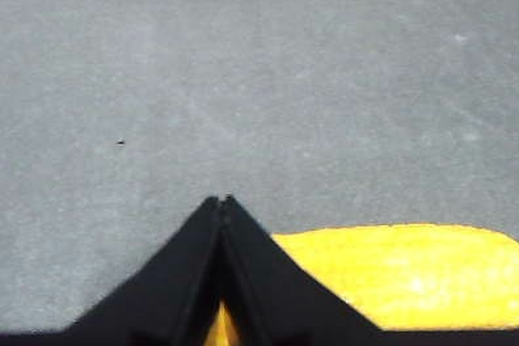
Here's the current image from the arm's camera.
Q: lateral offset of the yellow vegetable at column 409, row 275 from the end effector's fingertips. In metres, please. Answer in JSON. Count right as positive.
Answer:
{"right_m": 0.056}
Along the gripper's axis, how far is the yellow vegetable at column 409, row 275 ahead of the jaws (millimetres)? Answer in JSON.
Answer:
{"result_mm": 44}
